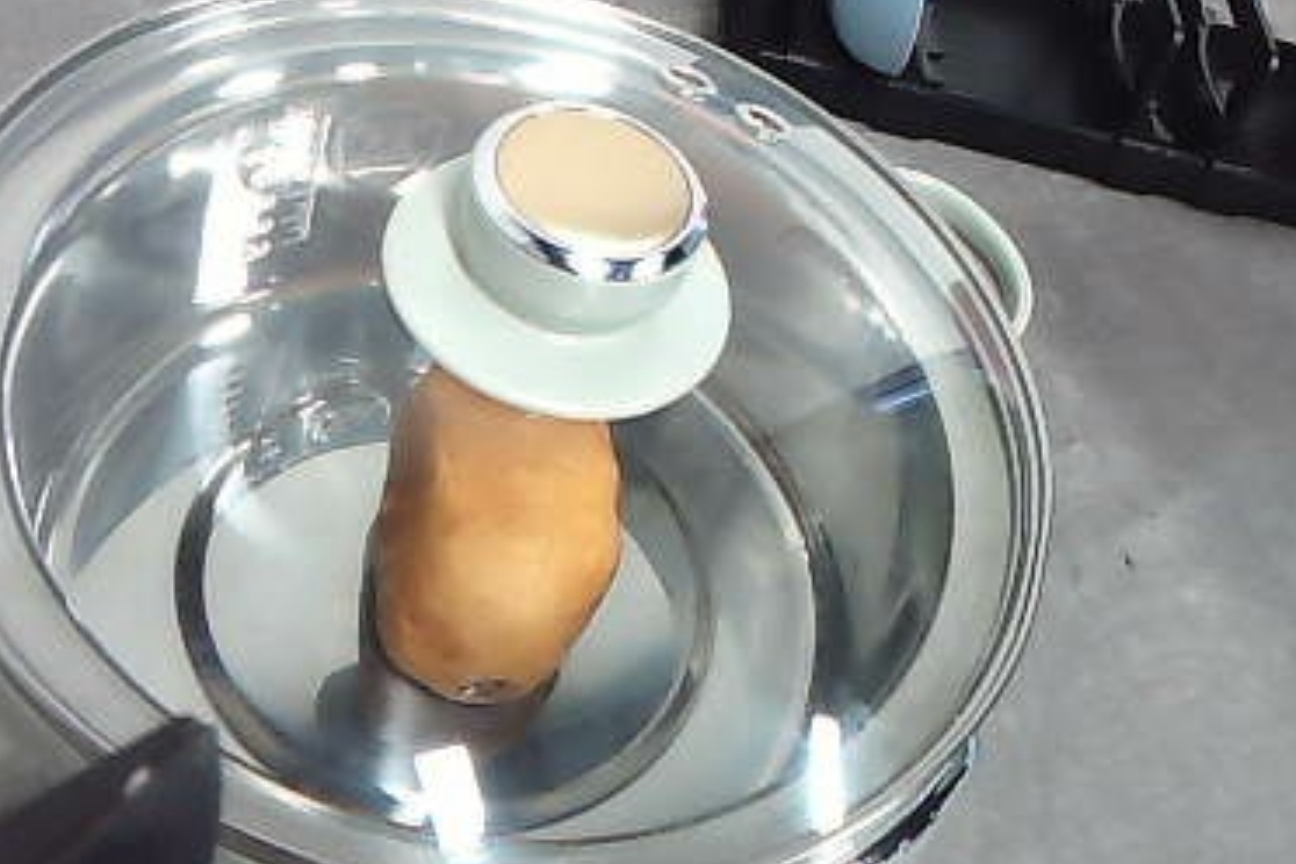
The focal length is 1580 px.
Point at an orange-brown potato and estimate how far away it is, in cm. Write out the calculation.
Pixel: (496, 541)
Opposite edges: (379, 513), (608, 586)
Apparent size = √((608 - 379)² + (586 - 513)²) = 240 px
Physical size ≈ 5.7 cm
Distance = focal length · physical size / apparent size = 1580 · 5.7 / 240 = 37.5 cm
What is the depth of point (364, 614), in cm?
40.4
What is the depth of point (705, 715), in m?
0.427
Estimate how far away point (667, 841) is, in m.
0.294
